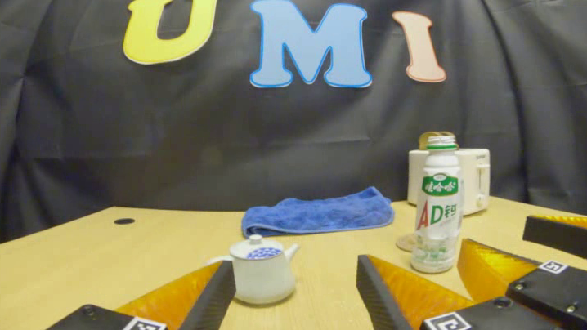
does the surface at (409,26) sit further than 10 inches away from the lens Yes
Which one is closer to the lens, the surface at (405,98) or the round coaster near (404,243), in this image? The round coaster near (404,243)
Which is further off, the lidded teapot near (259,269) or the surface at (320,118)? The surface at (320,118)
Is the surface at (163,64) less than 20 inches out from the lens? No
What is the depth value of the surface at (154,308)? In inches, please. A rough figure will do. About 3 inches
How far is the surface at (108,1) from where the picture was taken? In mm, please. About 597 millimetres
